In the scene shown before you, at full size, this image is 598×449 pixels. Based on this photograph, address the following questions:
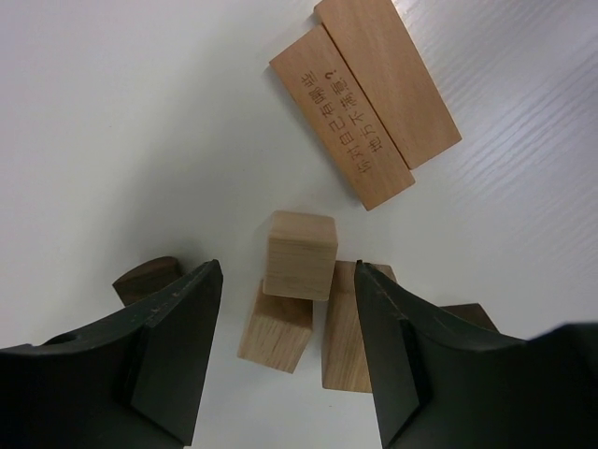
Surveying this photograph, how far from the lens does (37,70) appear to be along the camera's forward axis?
156mm

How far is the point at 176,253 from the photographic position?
189 mm

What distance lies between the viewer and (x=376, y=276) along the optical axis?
122 mm

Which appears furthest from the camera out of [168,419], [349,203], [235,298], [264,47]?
[235,298]

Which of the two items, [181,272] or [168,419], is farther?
[181,272]

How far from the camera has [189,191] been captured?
0.176m

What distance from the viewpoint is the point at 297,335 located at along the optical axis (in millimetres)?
172

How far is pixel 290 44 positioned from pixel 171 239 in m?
0.109

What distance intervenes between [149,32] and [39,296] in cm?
15.6

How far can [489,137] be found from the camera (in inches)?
6.34

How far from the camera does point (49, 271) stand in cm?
19.6

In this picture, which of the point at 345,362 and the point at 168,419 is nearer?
the point at 168,419

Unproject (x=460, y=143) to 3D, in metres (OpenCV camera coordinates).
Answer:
(0.070, -0.036, 0.162)

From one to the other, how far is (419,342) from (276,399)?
0.606 feet

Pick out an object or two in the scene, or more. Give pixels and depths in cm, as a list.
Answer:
- light tan wooden cube [299, 255]: 15.6 cm
- light tan wooden block [276, 329]: 17.1 cm

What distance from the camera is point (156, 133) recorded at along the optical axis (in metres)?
0.165

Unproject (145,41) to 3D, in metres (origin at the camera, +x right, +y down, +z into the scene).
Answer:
(-0.065, -0.076, 0.150)

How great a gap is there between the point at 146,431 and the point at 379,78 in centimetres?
13.6
